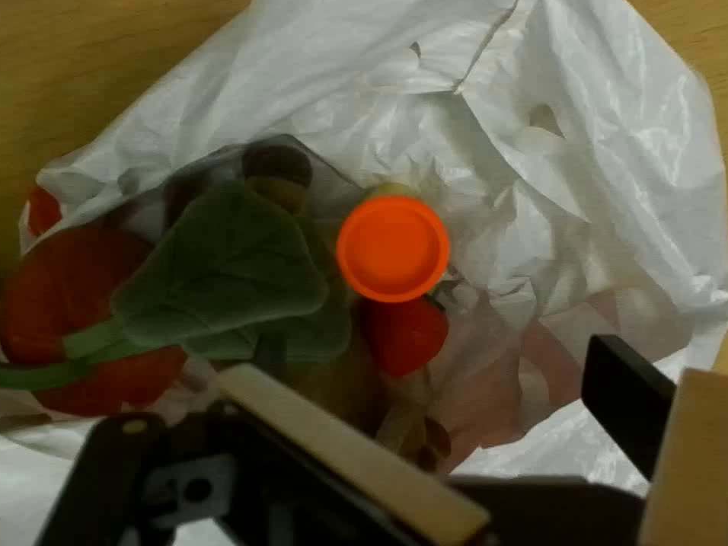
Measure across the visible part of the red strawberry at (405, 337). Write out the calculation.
Real size ≈ 4.4 cm
Endpoints: (366, 339), (446, 335)
Size in the image = √((446 - 366)² + (339 - 335)²) = 80 px
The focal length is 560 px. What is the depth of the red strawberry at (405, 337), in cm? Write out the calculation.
Distance = focal length × real size / size in the image = 560 × 4.4 / 80 = 30.8 cm
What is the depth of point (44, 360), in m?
0.23
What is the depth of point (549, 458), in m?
0.22
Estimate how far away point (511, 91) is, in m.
0.24
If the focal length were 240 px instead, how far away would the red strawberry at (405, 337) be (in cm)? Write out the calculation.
Distance = focal length × real size / size in the image = 240 × 4.4 / 80 = 13.2 cm
